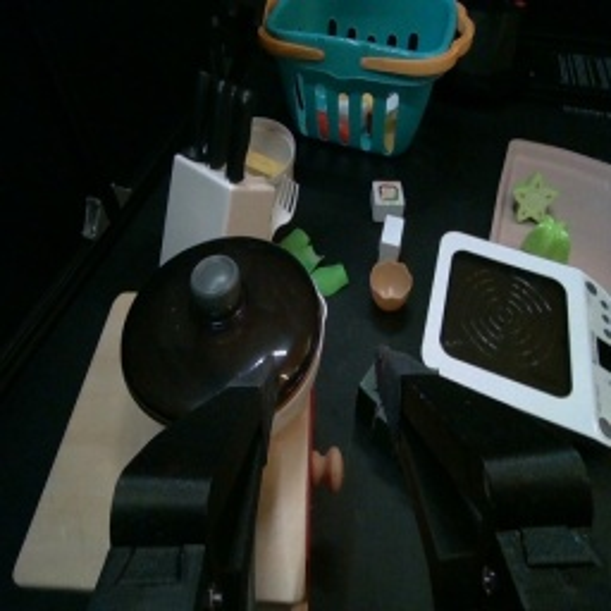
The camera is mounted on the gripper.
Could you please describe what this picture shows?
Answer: A black gripper reaches over a dark surface holding what look like toy kitchen items, including a lidded pot, a knife block, a white stove-like panel and a teal basket with orange handles.
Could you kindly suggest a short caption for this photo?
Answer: A robotic gripper at work in a play kitchen.
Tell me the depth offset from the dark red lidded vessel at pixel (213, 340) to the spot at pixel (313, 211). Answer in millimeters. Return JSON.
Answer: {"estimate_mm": 289}
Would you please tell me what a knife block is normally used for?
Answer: A knife block is normally used to store kitchen knives safely and keep them within reach.
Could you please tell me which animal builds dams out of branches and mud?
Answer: Beavers build dams out of branches and mud.
